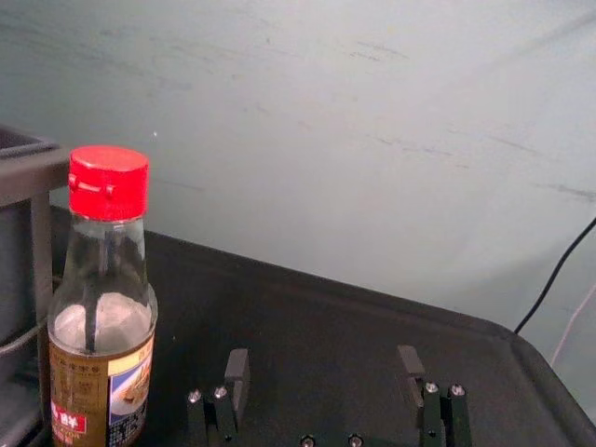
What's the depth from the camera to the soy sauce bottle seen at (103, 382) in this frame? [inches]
6.6 inches

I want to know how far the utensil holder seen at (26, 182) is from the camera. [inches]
5.5 inches

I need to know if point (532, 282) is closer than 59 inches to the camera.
yes

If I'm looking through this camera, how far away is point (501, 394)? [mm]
359 millimeters

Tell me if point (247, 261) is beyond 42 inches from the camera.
no

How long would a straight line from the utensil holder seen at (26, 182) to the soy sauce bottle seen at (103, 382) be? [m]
0.094 meters

